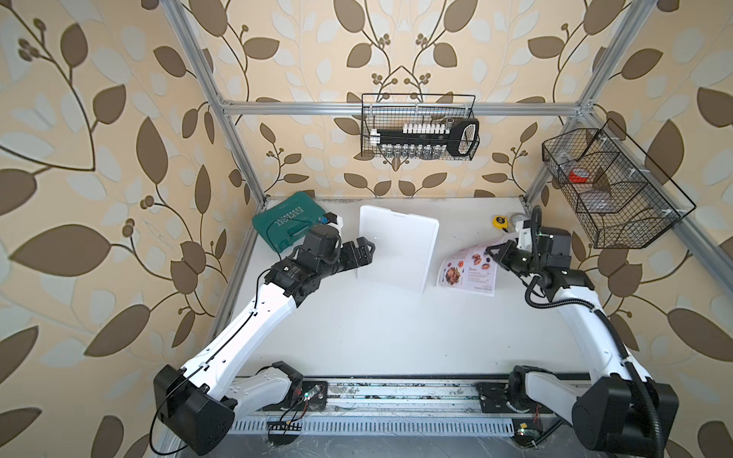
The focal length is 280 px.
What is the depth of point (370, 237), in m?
0.922
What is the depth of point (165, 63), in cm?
72.1
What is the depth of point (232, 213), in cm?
106.1
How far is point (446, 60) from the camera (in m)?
0.834
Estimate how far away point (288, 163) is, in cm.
112.8
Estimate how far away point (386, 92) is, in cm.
90.8
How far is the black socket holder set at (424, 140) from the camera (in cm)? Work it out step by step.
Edge pixels: (424, 123), (424, 156)
Real size ≈ 10.4 cm
Size in the image = 156 - 123 = 33 px
Distance = focal length × real size / size in the image = 280 × 10.4 / 33 = 88.2 cm
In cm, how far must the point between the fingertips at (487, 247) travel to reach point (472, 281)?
10.8
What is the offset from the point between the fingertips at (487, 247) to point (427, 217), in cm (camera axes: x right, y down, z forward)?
-18.4, -8.6, -4.6
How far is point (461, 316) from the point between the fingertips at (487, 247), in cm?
22.7
